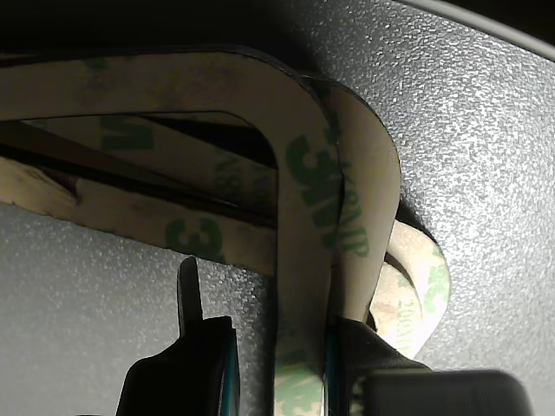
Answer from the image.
Looking through the camera, point column 22, row 239 is about 0.141 m away.
Of the two, point column 434, row 342 and point column 429, row 274, the one nearest the camera is point column 429, row 274.
The front-to-back separation from point column 338, row 25 back to point column 108, row 308 is 0.033 m.
The Euclidean distance from point column 29, row 223 to point column 108, row 308 measures 0.032 m.
Point column 435, row 216 appears at a camera distance of 0.143 m.
Point column 29, row 223 sits 0.139 m from the camera.
